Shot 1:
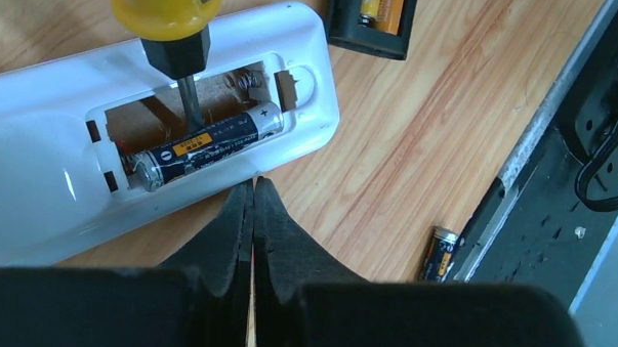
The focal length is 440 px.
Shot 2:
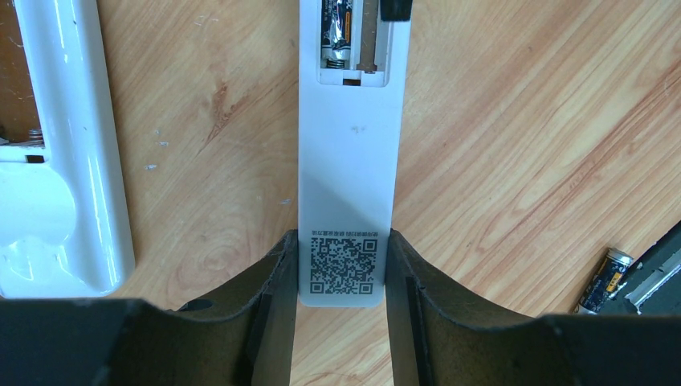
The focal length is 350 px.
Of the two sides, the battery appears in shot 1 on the left.
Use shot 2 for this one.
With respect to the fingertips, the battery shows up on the right side of the frame.
